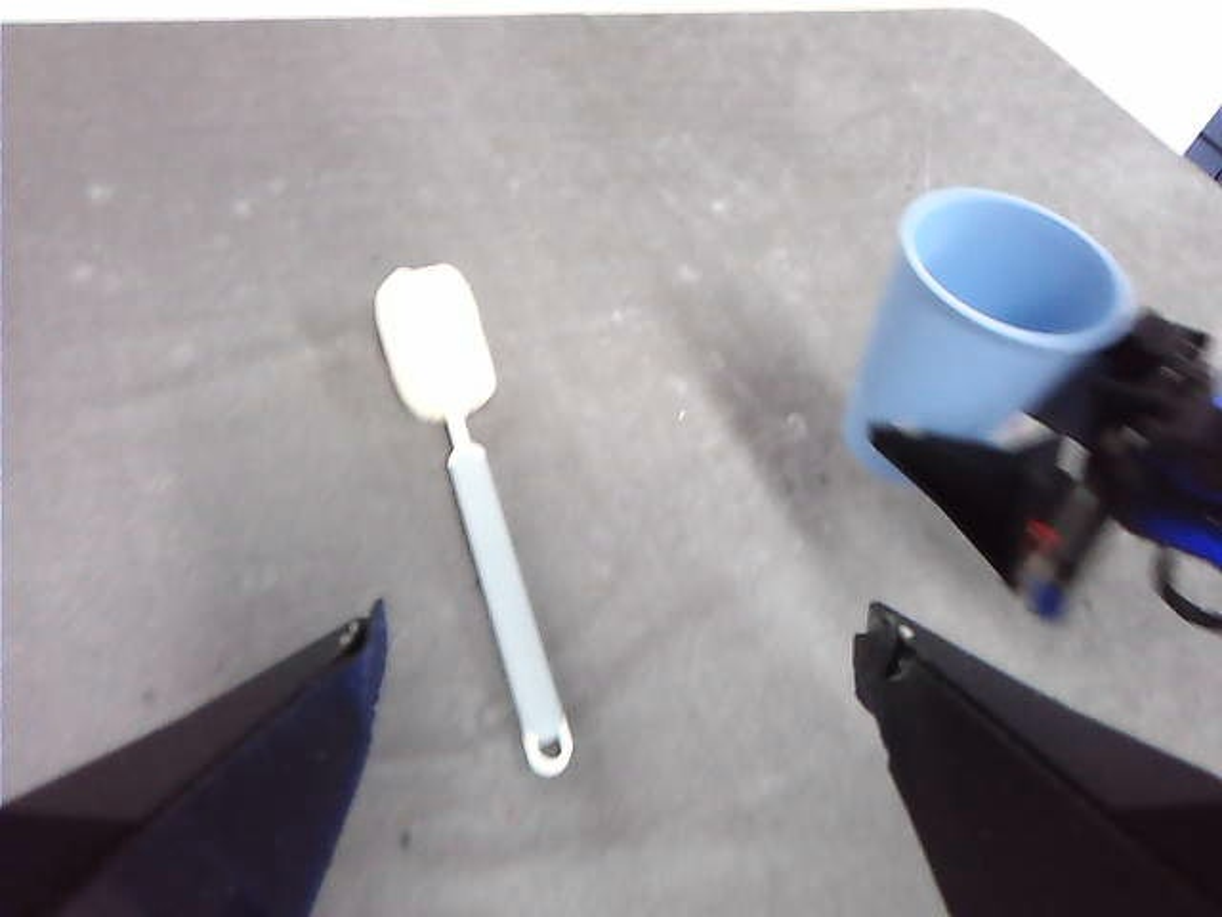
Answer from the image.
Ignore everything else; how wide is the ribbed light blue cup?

It's about 0.082 meters across.

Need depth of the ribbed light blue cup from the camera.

About 0.383 meters from the camera.

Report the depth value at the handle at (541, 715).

Close to 0.386 meters.

